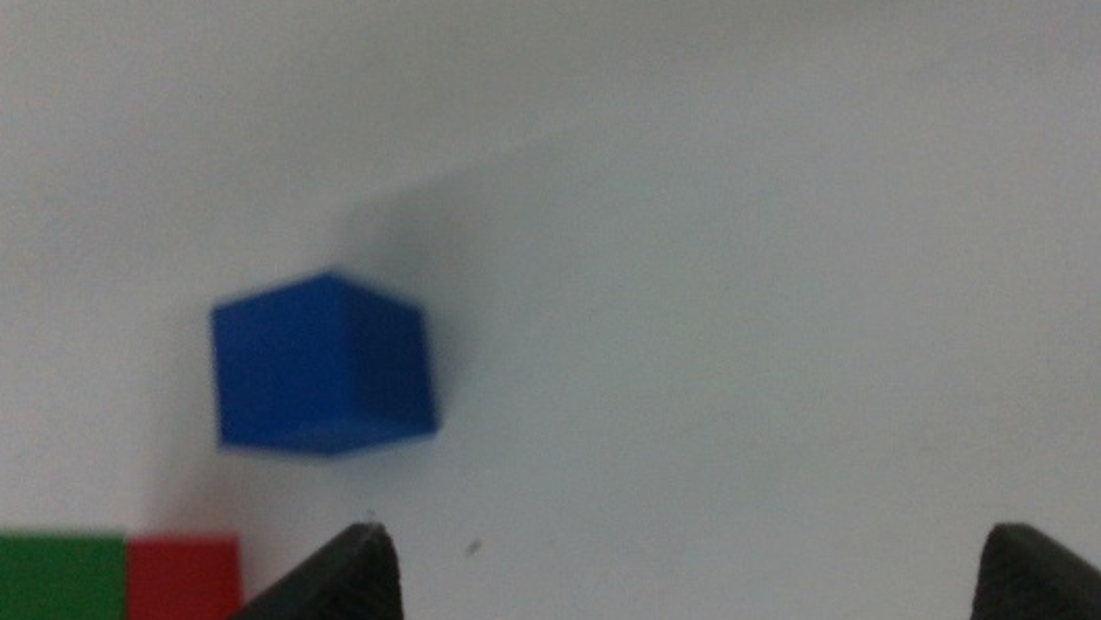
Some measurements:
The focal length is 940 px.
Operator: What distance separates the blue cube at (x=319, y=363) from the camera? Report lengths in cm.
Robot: 29.7 centimetres
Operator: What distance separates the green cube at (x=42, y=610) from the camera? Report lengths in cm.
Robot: 26.1 centimetres
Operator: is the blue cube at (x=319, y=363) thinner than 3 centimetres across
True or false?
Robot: false
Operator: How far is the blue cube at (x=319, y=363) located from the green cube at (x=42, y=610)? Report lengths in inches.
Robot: 4.0 inches
